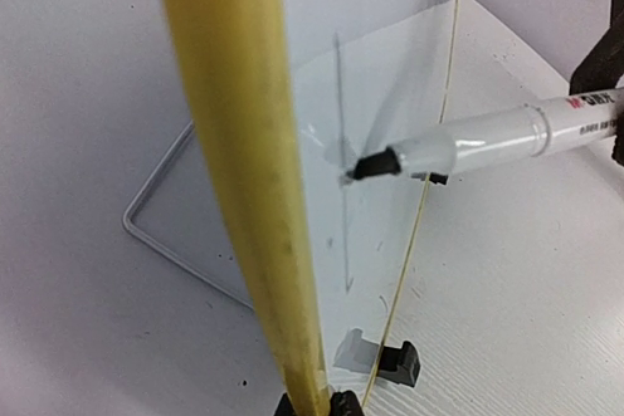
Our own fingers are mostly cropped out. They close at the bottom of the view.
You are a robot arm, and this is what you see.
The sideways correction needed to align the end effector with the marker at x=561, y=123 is 4.4 centimeters to the right.
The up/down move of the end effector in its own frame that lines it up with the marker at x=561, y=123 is 6.8 centimeters up.
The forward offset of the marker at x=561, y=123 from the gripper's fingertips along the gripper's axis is 0.6 centimeters.
